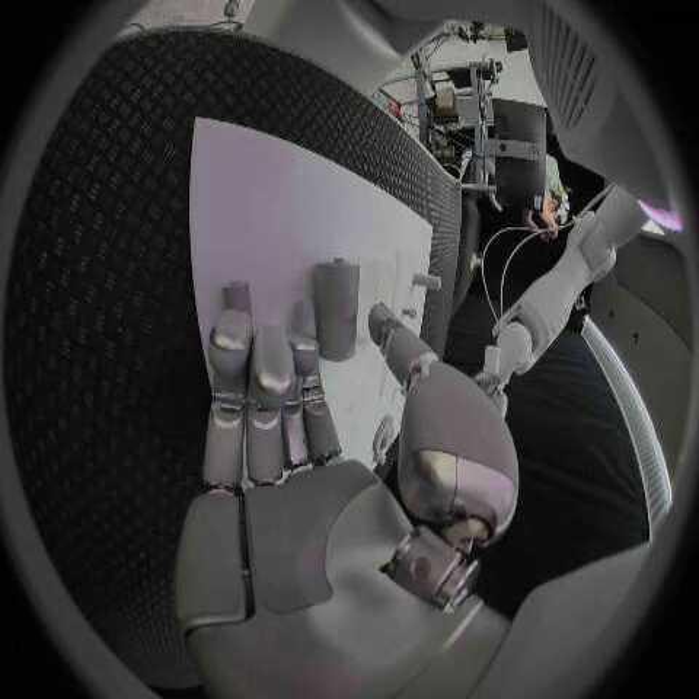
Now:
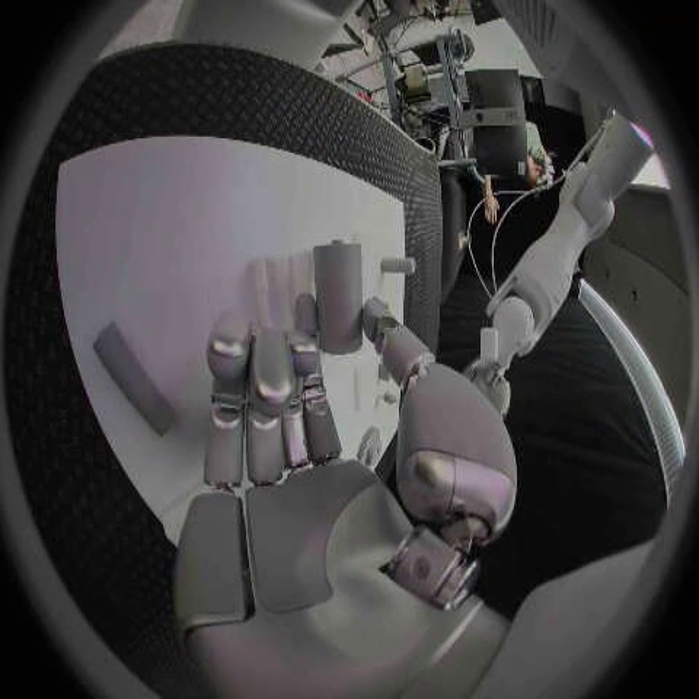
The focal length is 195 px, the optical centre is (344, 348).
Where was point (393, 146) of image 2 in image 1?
[429, 176]
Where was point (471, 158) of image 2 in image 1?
[490, 185]
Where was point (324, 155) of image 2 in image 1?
[383, 184]
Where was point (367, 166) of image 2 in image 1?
[409, 195]
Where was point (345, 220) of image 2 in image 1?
[392, 239]
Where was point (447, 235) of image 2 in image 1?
[462, 255]
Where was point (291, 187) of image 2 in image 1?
[362, 208]
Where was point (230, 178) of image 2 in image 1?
[327, 192]
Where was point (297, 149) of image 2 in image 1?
[368, 177]
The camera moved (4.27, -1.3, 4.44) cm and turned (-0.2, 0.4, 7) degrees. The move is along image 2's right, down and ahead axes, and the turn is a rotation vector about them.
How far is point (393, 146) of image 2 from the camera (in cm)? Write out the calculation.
Same point in image 1: (429, 176)
Lens distortion: too large to triangulate
Estimated depth ≈ 24.4 cm
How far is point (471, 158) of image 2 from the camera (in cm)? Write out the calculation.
Same point in image 1: (490, 185)
Lens distortion: too large to triangulate
Estimated depth ≈ 75.6 cm
